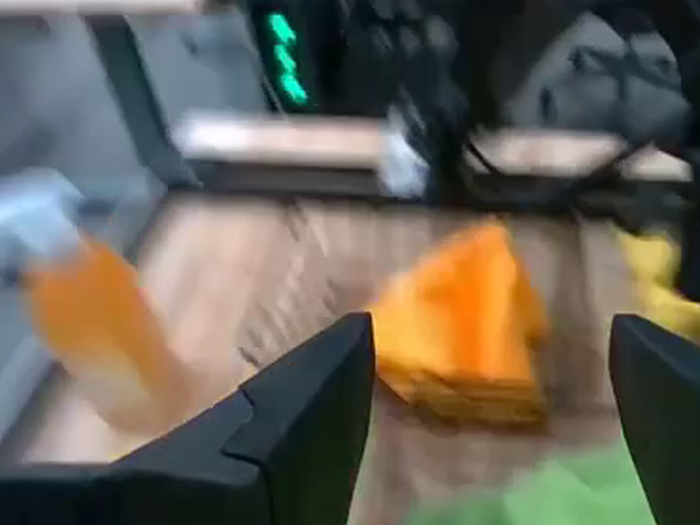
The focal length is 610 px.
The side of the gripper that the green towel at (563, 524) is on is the right.
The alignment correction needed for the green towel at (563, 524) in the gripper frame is 70 millimeters right and 269 millimeters down.
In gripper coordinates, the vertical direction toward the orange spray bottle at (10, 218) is down.
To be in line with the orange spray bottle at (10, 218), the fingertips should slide 318 millimeters left.
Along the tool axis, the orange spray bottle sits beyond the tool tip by 309 millimeters.
